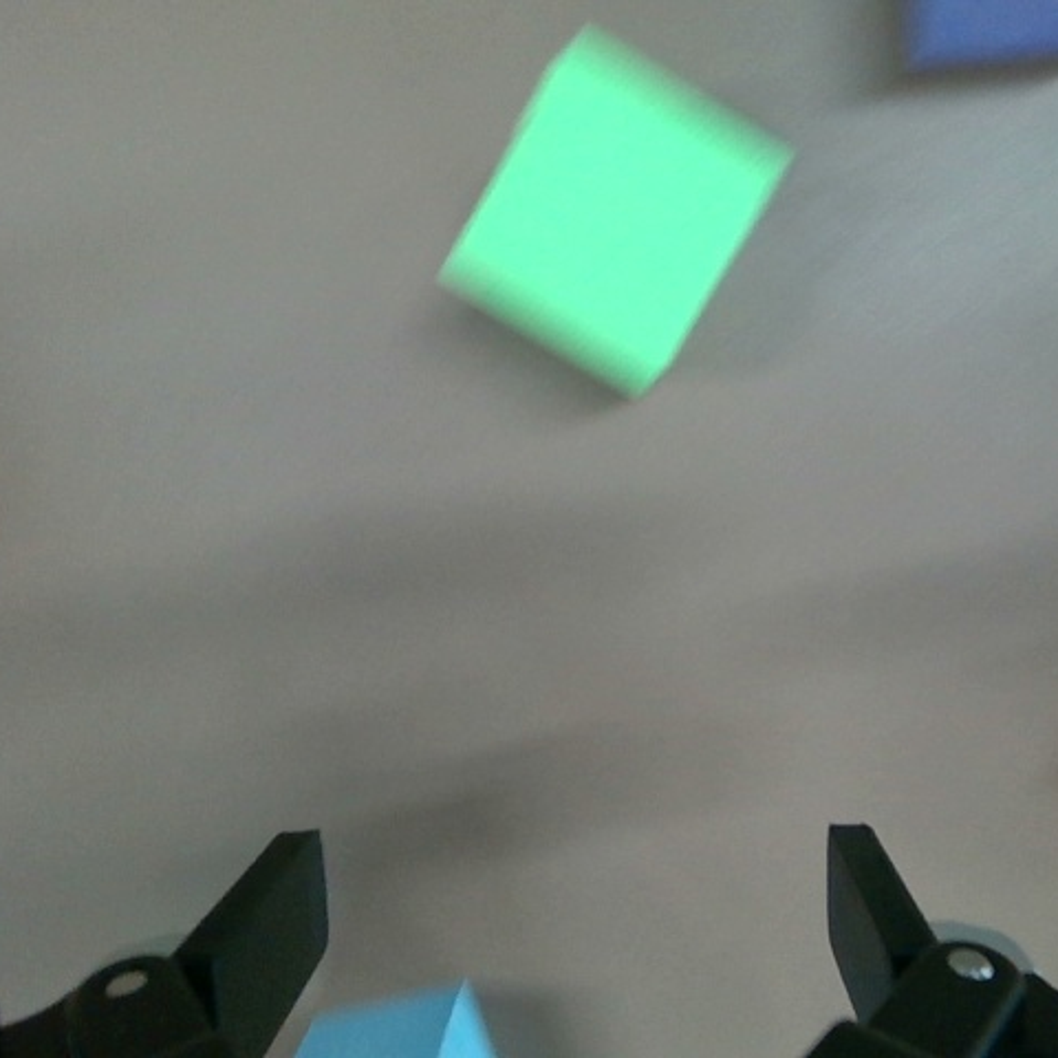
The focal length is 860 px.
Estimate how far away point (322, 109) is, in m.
0.27
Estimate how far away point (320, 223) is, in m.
0.27
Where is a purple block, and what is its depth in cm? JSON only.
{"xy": [1032, 34], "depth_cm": 24.1}
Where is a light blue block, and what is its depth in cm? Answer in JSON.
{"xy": [435, 1023], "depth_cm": 29.7}
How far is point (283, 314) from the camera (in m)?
0.28
